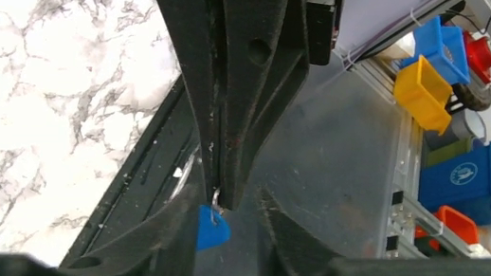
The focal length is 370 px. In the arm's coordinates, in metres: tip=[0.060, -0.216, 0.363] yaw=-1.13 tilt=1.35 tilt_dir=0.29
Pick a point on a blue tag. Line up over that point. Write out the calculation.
Blue tag: pixel (213, 234)
Spot straight below the gripper: (62, 270)
Error right in the picture ≈ 0.013 m
Error up in the picture ≈ -0.010 m (measured parallel to the ground, though from here the point appears above the landing spot)
Picture right, in the arm's axes = (cos(yaw), sin(yaw)) = (cos(-1.13), sin(-1.13)) = (0.427, -0.904)
Picture up, in the arm's axes = (-sin(yaw), cos(yaw)) = (0.904, 0.427)
Move = error right * picture right + error up * picture up = 0.013 * (0.427, -0.904) + (-0.010) * (0.904, 0.427) = (-0.003, -0.016) m
Goal = tip + move = (0.060, -0.216) + (-0.003, -0.016) = (0.057, -0.232) m
Length of the move = sqrt((-0.003)^2 + (-0.016)^2) = 0.016 m
Lined up before moving (within 0.02 m)? 0.016 < 0.02, so yes
